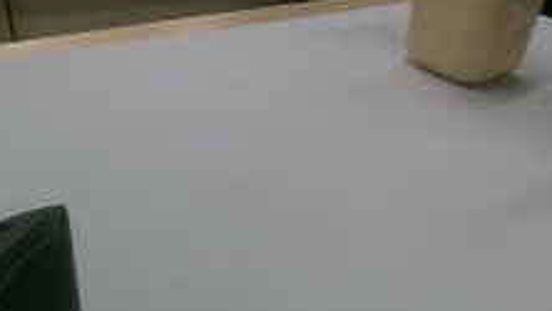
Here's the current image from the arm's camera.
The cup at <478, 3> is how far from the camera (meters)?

0.409 meters, roughly.

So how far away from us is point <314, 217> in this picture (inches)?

Looks like 11.0 inches.

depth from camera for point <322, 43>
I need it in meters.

0.510 meters, roughly.

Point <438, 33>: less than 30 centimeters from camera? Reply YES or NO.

NO

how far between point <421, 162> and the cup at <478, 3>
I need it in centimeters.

They're about 15.1 centimeters apart.

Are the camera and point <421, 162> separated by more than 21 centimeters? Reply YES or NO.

YES

